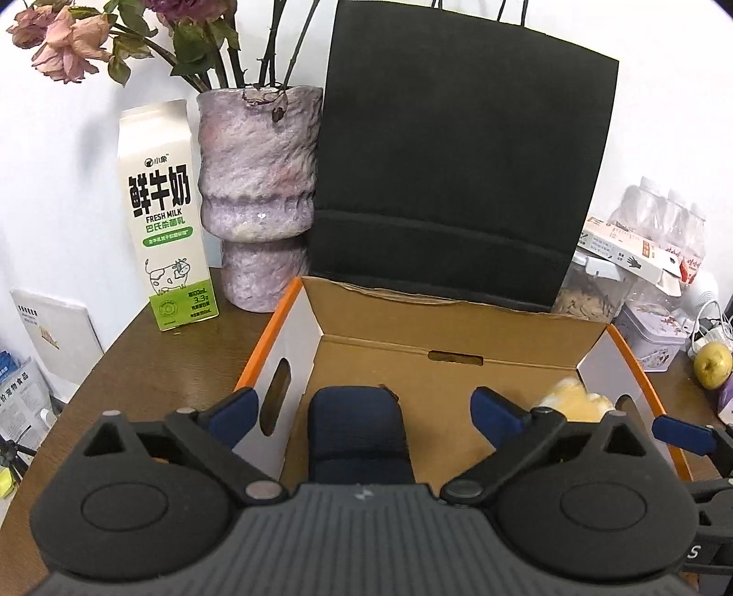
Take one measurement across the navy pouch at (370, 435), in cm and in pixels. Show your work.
True size ~ 7.0 cm
Edges: (307, 435), (406, 435)
Size in the image = 406 - 307 = 99 px
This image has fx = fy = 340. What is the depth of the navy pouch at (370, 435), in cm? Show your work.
Distance from the camera = focal length * true size / size in the image = 340 * 7.0 / 99 = 24.0 cm
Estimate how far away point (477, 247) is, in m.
0.301
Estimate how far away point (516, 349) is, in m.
0.324
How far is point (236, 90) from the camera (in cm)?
22.6
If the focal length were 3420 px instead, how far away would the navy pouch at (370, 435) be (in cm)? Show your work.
Distance from the camera = focal length * true size / size in the image = 3420 * 7.0 / 99 = 241.8 cm
